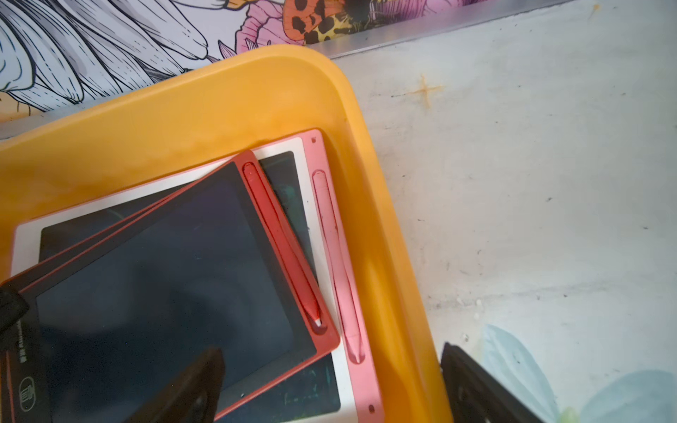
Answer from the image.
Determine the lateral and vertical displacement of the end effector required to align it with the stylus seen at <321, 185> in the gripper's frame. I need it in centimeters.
1.0 cm left, then 3.0 cm up.

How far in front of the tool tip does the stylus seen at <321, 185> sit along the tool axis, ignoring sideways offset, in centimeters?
About 10.7 cm.

